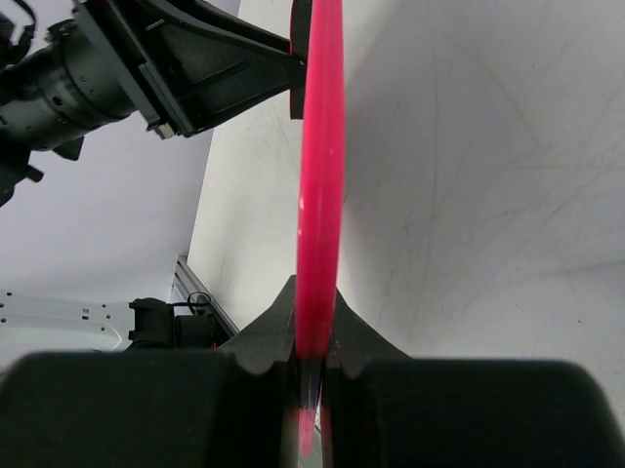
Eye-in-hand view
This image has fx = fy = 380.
Prompt: what depth is pixel x=17, y=413 at
In millimetres, please. Format: JSON
Response: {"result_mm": 30}

Prompt: depth of pixel x=580, y=214
In millimetres, please. Format: JSON
Response: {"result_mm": 220}

Prompt: Along the viewing direction, how far away is pixel x=85, y=63 in millimetres? Format: JSON
Response: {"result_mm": 228}

Prompt: What's the distance to pixel x=388, y=332 from the camera position in millimetres? Format: JSON
Response: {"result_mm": 331}

Prompt: What's the depth to pixel x=225, y=316 in millimetres? Format: JSON
Response: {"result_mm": 634}

Prompt: What's the camera's distance to pixel x=244, y=132 in millimetres? Format: JSON
Response: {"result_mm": 662}

Prompt: What's the distance to pixel x=349, y=59 from the camera position in millimetres? Format: JSON
Response: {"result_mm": 428}

Prompt: How far apart, point to point, are pixel x=388, y=332 and pixel x=17, y=413 in millimetres? Format: JSON
Response: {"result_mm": 321}

